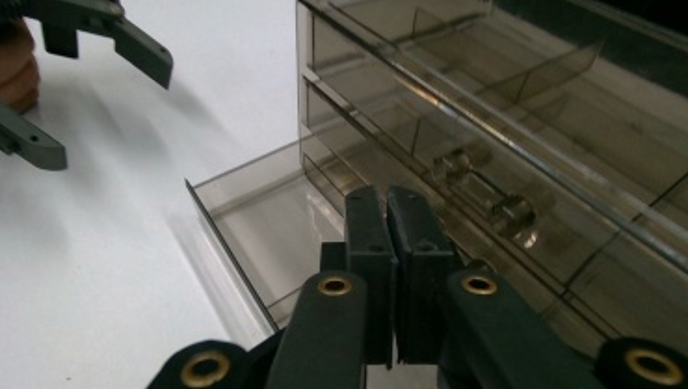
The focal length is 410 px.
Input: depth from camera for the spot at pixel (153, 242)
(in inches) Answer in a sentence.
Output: It's about 8.3 inches away.
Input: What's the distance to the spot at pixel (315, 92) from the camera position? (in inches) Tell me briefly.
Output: Close to 7.7 inches.
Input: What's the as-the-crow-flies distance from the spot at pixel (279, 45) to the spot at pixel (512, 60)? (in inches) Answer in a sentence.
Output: They're about 8.0 inches apart.
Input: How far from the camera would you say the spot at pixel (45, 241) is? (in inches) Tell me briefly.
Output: Close to 8.2 inches.
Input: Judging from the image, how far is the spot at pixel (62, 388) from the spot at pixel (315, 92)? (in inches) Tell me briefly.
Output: roughly 6.5 inches
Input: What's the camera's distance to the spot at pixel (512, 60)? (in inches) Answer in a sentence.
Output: It's 9.2 inches away.
